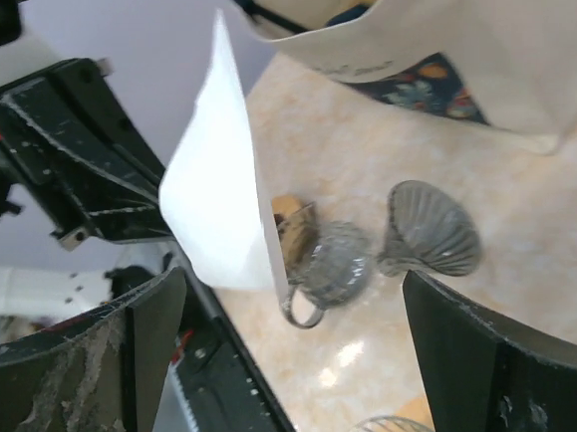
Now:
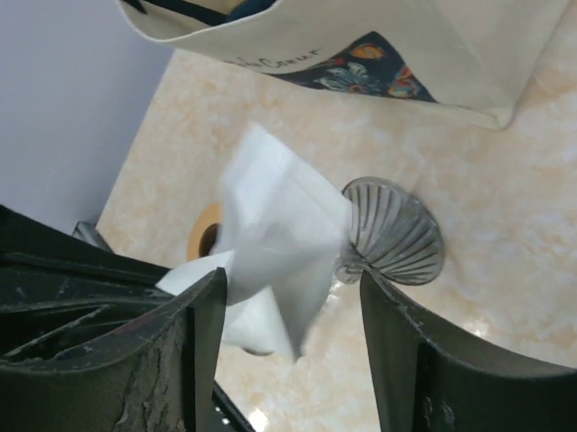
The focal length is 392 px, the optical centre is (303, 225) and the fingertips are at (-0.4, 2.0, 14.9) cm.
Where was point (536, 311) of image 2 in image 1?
[561, 318]
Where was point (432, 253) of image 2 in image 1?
[469, 256]
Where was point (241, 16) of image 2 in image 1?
[337, 23]
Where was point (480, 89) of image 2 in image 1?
[531, 114]
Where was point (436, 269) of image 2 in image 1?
[470, 269]
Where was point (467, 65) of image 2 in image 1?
[521, 91]
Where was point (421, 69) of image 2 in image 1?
[478, 91]
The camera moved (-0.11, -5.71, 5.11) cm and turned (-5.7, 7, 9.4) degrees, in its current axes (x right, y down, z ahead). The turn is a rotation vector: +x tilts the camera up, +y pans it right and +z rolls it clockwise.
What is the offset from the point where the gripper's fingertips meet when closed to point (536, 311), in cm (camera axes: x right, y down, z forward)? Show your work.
Match in image 1: (561, 318)
Lens distortion: small
Corrected for the turn = (561, 318) rotated by (5.7, -7, -9.4) degrees = (502, 237)
Shift in y = 237 - 311 = -74 px
Pixels from centre = 237 - 225 = 12 px
Depth = (focal length * move down - pixels from centre * move ahead) / shift = (392 * (-5.71) - 12 * 5.11) / (-74) = (-2238.32 - 61.32) / (-74) = -2299.64 / (-74) = 31.1 cm
Right of the camera: about 18.7 cm
Down from the camera: about 6.9 cm
From the fingertips = (right, down, depth) - fingertips = (18.7, 6.9, 31.1) - (-0.4, 2.0, 14.9) = (19.1, 4.9, 16.2) cm
Between the fingers? no
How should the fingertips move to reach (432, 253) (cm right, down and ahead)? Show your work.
Match in image 1: (469, 256)
Lens distortion: small
Corrected for the turn = (469, 256) rotated by (5.7, -7, -9.4) degrees = (415, 194)
Shift in y = 194 - 253 = -59 px
Pixels from centre = 194 - 225 = -31 px
Depth = (focal length * move down - pixels from centre * move ahead) / shift = (392 * (-5.71) - (-31) * 5.11) / (-59) = (-2238.32 - (-158.41)) / (-59) = -2079.91 / (-59) = 35.3 cm
Right of the camera = (x - centre x) * depth / focal length = (432 - 303) * 35.3 / 392 = 11.6 cm
Down from the camera = (y - centre y) * depth / focal length = (253 - 225) * 35.3 / 392 = 2.5 cm
From the fingertips = (right, down, depth) - fingertips = (11.6, 2.5, 35.3) - (-0.4, 2.0, 14.9) = (12.0, 0.5, 20.4) cm
Between the fingers? no
